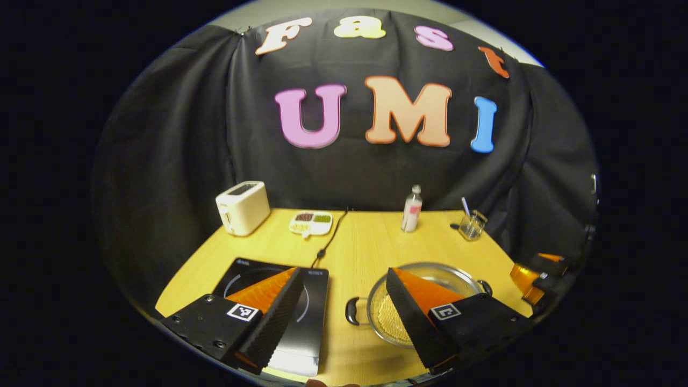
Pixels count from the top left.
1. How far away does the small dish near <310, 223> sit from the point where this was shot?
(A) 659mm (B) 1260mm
A
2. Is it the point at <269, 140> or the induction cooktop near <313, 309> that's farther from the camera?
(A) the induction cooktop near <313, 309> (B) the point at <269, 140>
B
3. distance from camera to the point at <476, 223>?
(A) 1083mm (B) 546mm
B
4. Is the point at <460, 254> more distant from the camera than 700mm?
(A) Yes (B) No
B
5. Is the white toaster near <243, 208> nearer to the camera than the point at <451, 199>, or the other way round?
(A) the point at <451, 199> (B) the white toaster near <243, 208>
B
